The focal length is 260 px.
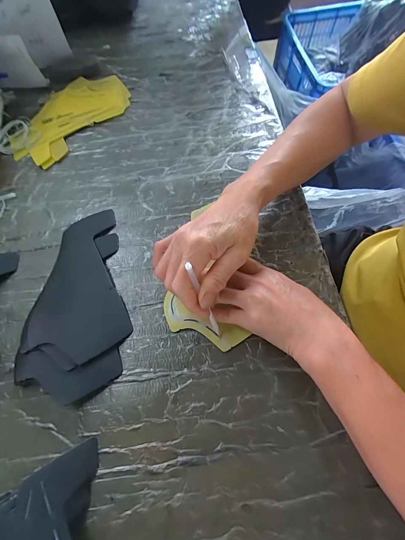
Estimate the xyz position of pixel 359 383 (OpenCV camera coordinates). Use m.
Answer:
(0.121, 0.087, 0.193)

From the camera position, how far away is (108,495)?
236 mm

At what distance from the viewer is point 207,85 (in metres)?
0.454

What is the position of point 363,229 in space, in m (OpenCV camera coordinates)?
(0.260, -0.065, 0.408)

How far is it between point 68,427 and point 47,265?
0.192 metres

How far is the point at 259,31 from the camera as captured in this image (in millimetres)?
889

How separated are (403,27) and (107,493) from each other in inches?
44.69

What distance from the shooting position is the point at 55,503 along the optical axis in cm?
21.6

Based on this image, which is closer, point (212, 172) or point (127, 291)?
point (127, 291)

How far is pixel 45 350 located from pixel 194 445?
0.183 m

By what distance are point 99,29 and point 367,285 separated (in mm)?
701

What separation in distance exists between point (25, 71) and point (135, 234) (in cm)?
35.9

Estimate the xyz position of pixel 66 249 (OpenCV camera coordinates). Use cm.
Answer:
(-17.9, -2.7, 34.0)

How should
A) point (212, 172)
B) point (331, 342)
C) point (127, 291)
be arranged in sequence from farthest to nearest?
point (212, 172) > point (127, 291) > point (331, 342)

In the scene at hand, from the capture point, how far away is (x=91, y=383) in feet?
0.872

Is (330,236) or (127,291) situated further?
(330,236)

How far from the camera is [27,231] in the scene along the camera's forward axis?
0.358 meters

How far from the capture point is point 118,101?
0.438 meters

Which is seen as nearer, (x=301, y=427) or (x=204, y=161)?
(x=301, y=427)

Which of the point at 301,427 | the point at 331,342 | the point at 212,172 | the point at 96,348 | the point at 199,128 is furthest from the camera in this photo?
the point at 199,128

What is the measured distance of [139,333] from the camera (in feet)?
0.970

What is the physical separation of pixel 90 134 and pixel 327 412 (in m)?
0.502

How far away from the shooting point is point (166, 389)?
269 mm
